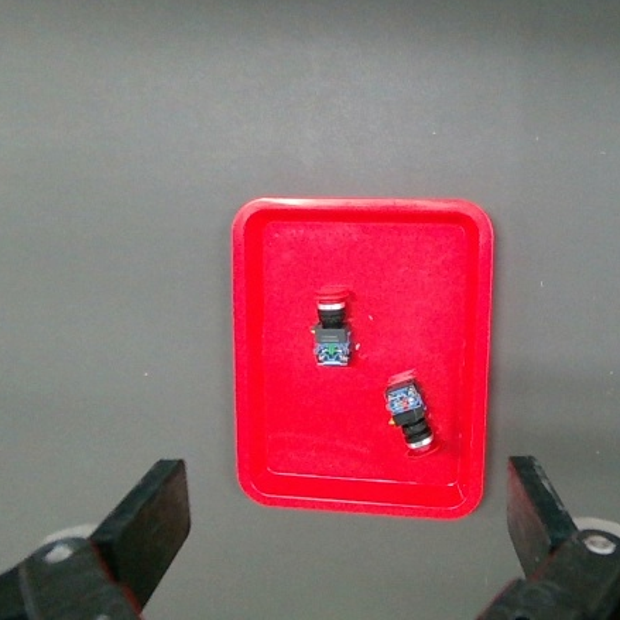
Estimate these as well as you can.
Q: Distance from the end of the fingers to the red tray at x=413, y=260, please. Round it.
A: 0.42 meters
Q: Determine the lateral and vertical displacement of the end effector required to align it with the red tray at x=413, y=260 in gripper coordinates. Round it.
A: right 0.04 meters and up 0.05 meters
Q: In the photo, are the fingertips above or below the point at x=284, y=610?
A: above
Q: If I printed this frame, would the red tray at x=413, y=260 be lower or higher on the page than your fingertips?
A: higher
